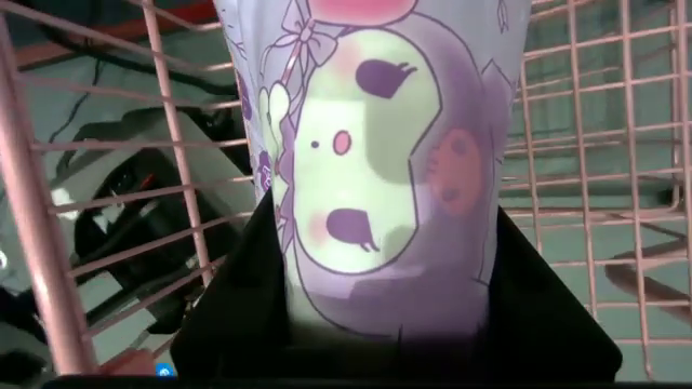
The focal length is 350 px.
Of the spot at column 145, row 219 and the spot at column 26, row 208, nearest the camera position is the spot at column 26, row 208.
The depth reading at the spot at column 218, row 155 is 26.1 in.
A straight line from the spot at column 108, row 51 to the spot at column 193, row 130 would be 18.4 in long.
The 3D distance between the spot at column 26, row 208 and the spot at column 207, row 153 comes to 23.3 in.
